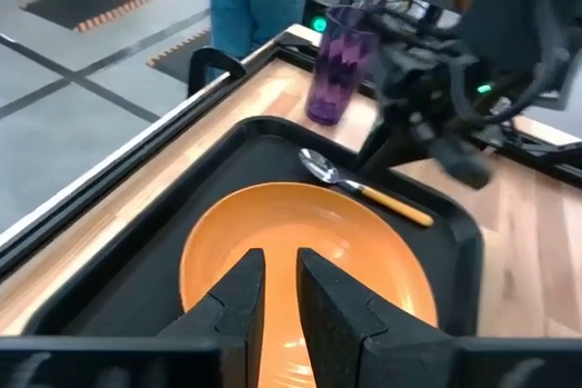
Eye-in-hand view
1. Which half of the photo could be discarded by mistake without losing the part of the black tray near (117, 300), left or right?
Right
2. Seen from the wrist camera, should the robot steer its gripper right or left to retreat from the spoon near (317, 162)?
Left
